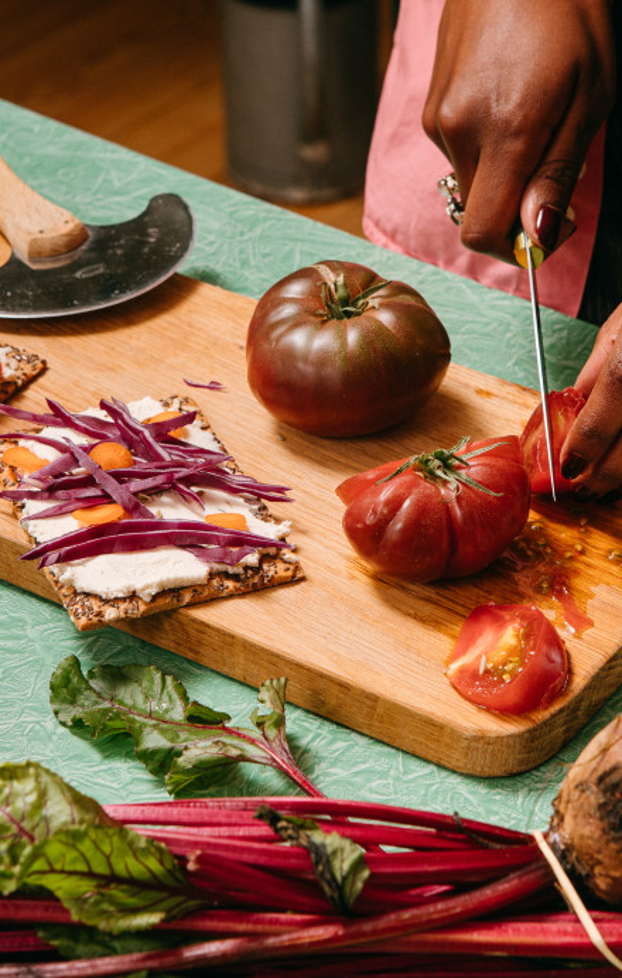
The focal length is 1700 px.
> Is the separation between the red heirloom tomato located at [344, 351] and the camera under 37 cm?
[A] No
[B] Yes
[A] No
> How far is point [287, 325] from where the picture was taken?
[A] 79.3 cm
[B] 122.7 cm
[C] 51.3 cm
[A] 79.3 cm
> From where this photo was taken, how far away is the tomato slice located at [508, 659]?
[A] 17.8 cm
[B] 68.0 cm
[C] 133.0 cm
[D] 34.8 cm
[B] 68.0 cm
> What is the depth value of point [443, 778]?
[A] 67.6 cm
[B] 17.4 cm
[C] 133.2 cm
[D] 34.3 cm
[A] 67.6 cm
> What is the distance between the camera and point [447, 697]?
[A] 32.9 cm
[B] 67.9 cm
[B] 67.9 cm
